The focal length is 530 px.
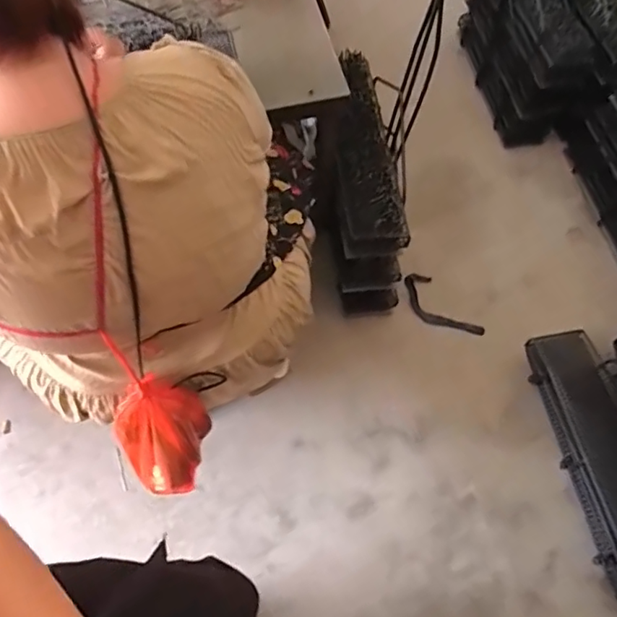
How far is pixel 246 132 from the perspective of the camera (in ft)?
2.23

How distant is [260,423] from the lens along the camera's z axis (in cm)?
139.9

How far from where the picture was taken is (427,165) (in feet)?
5.96

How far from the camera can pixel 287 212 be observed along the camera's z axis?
106.8cm

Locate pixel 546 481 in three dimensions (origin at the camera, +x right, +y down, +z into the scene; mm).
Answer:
(608, 442, 1362)

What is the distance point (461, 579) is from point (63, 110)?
1.30 metres

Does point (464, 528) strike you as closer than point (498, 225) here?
Yes

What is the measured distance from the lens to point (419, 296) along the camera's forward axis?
62.76 inches

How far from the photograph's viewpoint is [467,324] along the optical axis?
61.28 inches

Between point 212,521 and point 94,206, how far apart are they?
0.94m

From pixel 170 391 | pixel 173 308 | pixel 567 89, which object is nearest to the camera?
pixel 173 308

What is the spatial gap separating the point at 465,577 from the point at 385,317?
705 millimetres

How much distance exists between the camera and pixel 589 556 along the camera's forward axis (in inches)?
50.42

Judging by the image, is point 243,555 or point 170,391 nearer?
point 170,391

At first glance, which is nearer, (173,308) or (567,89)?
(173,308)

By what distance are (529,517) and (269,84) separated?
1301mm

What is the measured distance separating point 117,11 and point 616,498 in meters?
1.65

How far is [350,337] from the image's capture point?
1545 mm

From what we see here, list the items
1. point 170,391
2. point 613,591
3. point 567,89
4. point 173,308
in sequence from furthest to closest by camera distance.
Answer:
point 567,89 → point 613,591 → point 170,391 → point 173,308

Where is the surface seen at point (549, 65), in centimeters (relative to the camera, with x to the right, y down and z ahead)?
(73.5, -74.1, 162.5)

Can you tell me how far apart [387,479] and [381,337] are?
1.318 feet

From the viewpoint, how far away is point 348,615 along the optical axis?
1.18m

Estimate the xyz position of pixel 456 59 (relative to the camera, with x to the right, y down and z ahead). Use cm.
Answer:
(58.2, -97.6, 209.0)
